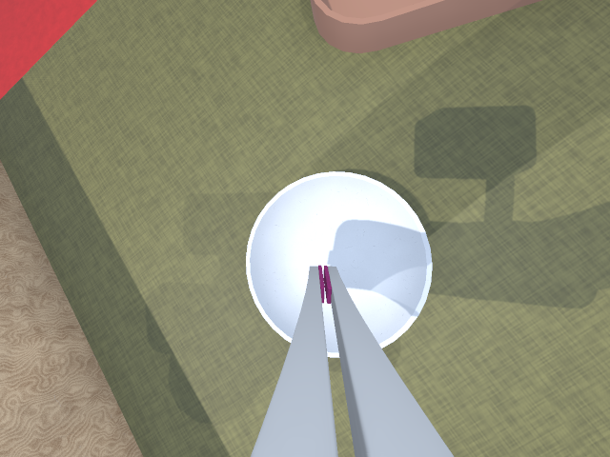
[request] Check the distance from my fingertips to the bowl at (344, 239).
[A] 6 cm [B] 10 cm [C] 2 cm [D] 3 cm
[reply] [D] 3 cm
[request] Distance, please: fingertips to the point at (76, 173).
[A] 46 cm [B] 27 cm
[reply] [B] 27 cm
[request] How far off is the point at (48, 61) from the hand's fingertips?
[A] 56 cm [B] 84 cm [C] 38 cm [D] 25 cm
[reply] [C] 38 cm
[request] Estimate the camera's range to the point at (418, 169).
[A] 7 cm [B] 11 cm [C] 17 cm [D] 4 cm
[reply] [C] 17 cm
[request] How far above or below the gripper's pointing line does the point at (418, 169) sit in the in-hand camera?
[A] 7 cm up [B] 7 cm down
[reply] [A] 7 cm up
